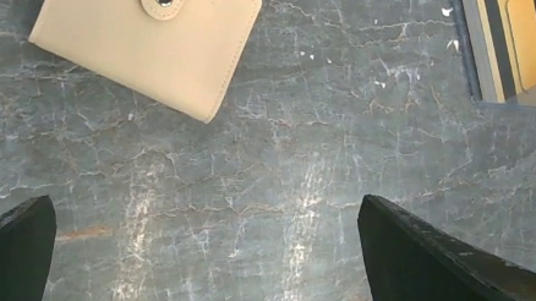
1. State the lateral offset of the thin plastic credit cards at <531, 23> with respect to the gripper tips.
0.236 meters to the right
2. How far is the flat tan rectangular card holder at <145, 11> laterally from where the fingertips are?
0.032 meters to the left
3. What is the depth gap between the gripper fingertips and the flat tan rectangular card holder at <145, 11>, along the approach direction only?
around 0.142 meters
4. Is the thin plastic credit cards at <531, 23> still farther away than 0.43 meters along the line the tool tip is pointing? Answer yes or no.
no
